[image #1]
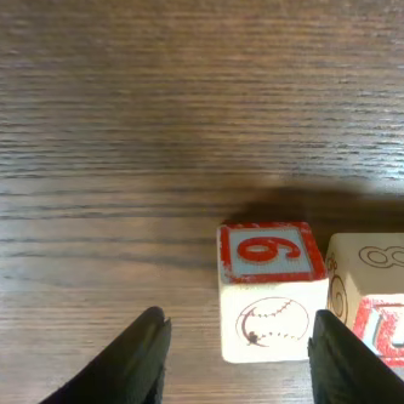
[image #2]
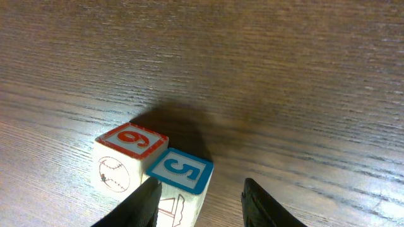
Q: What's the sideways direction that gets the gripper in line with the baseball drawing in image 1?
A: right
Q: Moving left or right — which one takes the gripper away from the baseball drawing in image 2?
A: right
